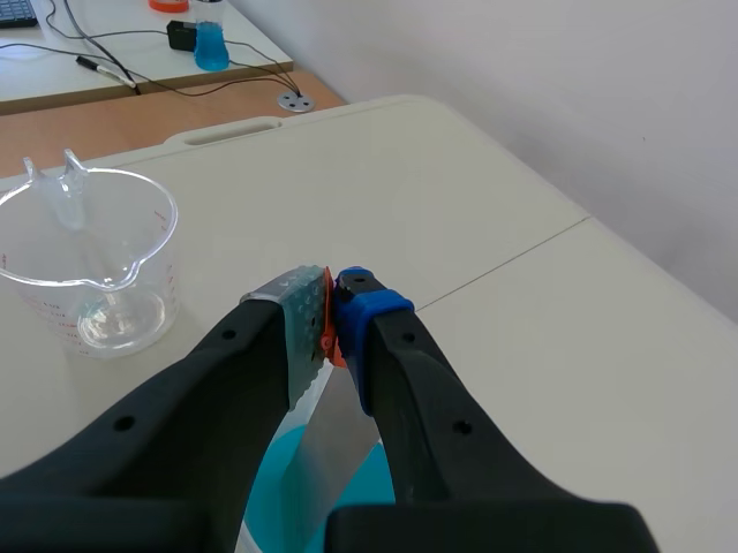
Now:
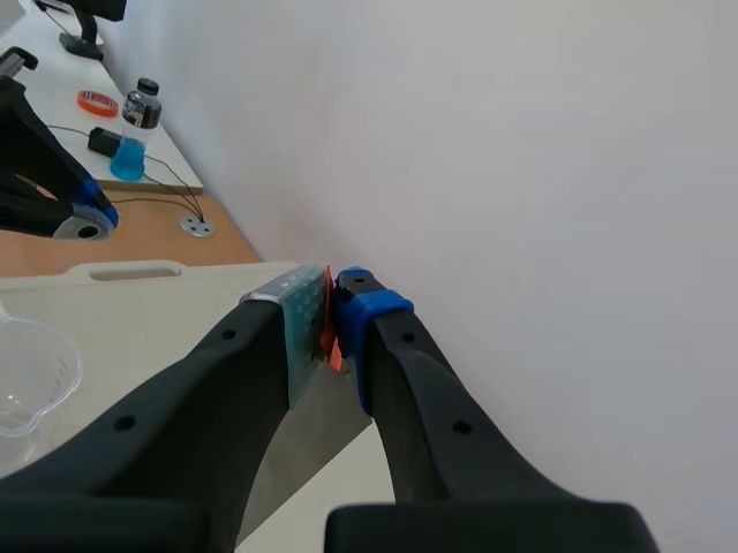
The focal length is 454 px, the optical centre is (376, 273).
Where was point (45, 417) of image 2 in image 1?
[146, 267]
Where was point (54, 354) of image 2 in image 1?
[148, 205]
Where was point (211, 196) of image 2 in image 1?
[304, 69]
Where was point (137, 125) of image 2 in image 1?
[206, 1]
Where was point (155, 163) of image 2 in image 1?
[237, 46]
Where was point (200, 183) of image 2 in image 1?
[288, 57]
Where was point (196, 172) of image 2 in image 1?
[281, 46]
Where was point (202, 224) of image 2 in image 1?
[300, 98]
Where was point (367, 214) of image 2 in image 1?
[484, 20]
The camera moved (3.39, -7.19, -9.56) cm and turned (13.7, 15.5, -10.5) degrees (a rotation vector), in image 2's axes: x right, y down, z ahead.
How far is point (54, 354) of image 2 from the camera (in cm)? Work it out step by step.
Same point in image 1: (148, 205)
Lens distortion: small
With the camera's turn undone = (148, 205) rotated by (-13.7, -15.5, 10.5) degrees = (-17, 251)
Parallax in y = 251 − 354 = -103 px
Pixels from centre = 251 − 273 = -22 px
Depth = (focal length × move down − pixels from centre × move ahead) ÷ parallax = (454 × (-7.19) − (-22) × (-9.56)) ÷ (-103) = (-3264.26 − 210.32) ÷ (-103) = -3474.58 ÷ (-103) = 33.7 cm
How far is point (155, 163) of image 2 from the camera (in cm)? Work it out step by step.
Same point in image 1: (237, 46)
Lens distortion: small
With the camera's turn undone = (237, 46) rotated by (-13.7, -15.5, 10.5) degrees = (146, 120)
Parallax in y = 120 − 163 = -43 px
Pixels from centre = 120 − 273 = -153 px
Depth = (focal length × move down − pixels from centre × move ahead) ÷ parallax = (454 × (-7.19) − (-153) × (-9.56)) ÷ (-43) = (-3264.26 − 1462.68) ÷ (-43) = -4726.94 ÷ (-43) = 109.9 cm
